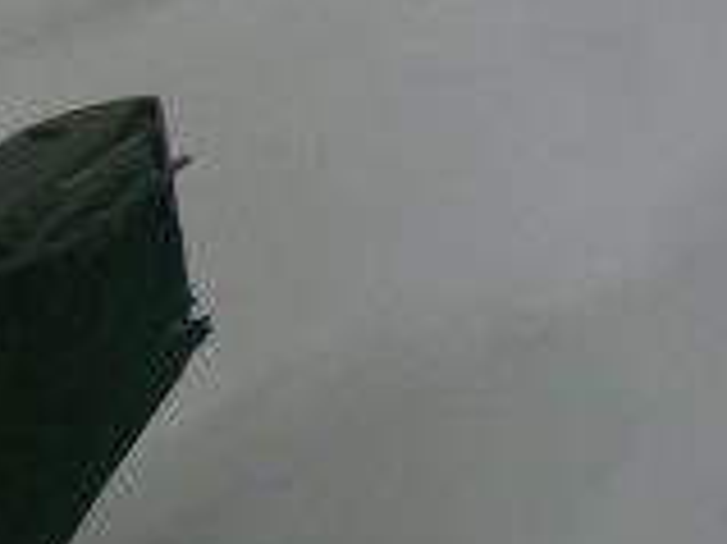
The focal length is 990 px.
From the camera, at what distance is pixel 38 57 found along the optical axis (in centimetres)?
15.2

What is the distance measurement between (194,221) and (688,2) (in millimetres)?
88

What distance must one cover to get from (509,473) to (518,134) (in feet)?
0.17

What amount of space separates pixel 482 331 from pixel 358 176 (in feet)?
0.10

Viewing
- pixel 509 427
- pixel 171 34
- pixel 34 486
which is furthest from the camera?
pixel 171 34

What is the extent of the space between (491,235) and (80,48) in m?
0.07

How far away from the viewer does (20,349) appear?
0.253ft

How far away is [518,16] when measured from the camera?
157 mm

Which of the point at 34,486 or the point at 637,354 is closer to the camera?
the point at 34,486

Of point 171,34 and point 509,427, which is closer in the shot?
point 509,427

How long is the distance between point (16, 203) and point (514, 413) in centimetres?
7.1

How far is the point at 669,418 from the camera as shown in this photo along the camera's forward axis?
0.13m

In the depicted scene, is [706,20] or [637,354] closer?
[637,354]

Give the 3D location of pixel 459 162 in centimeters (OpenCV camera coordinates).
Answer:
(1.4, -1.6, 14.5)

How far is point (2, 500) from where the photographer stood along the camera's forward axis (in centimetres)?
7.6

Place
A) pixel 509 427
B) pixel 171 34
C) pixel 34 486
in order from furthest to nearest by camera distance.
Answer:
pixel 171 34, pixel 509 427, pixel 34 486

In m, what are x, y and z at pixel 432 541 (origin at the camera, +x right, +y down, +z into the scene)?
(0.009, 0.032, 0.122)

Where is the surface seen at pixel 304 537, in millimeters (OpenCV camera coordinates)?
(-6, 31, 123)

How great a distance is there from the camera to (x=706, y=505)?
123 millimetres

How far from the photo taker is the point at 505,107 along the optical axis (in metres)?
0.15

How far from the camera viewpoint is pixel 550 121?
0.15m

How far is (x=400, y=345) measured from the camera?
13.3 cm

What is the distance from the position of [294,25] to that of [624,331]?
0.07m
